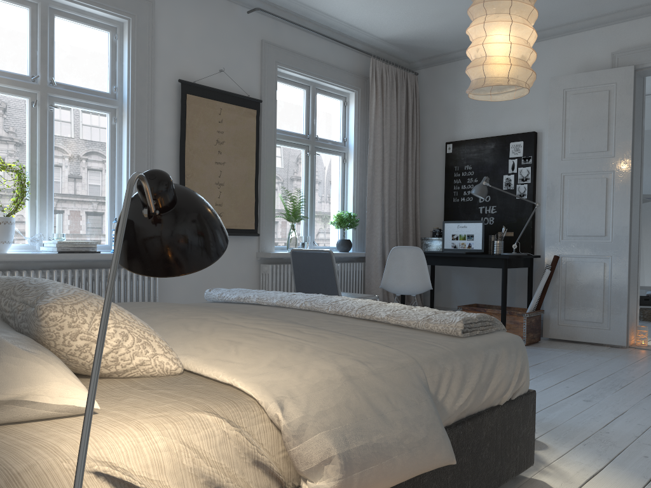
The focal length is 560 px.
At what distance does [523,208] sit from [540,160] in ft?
1.53

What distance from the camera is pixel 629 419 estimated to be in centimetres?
278

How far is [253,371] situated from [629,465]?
1.72 m

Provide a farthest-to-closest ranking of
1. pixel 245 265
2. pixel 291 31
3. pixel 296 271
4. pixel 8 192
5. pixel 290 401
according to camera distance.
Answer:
1. pixel 291 31
2. pixel 245 265
3. pixel 296 271
4. pixel 8 192
5. pixel 290 401

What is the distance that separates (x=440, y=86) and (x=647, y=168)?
3202mm

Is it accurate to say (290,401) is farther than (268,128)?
No

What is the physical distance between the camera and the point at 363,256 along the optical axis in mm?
5504

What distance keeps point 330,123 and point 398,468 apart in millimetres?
4649

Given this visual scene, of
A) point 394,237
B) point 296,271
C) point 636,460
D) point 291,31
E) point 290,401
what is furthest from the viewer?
point 394,237

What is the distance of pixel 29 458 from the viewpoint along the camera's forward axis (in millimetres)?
843

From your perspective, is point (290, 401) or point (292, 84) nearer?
point (290, 401)

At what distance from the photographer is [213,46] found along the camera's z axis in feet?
14.4

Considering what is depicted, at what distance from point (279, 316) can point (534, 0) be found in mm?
1972

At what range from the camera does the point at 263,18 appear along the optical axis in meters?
4.74

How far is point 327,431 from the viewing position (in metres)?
1.15

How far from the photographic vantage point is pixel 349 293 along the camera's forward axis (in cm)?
427

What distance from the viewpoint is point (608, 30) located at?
191 inches

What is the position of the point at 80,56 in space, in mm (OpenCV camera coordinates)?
(-1634, -1321, 3757)

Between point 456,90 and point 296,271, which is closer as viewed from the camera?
point 296,271

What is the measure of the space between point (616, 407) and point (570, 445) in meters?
0.76

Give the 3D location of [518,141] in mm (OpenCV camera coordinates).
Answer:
(1828, -1071, 5341)

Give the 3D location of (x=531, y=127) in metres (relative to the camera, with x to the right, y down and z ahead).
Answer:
(1.94, -1.20, 5.31)

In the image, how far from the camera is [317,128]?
5.43 meters
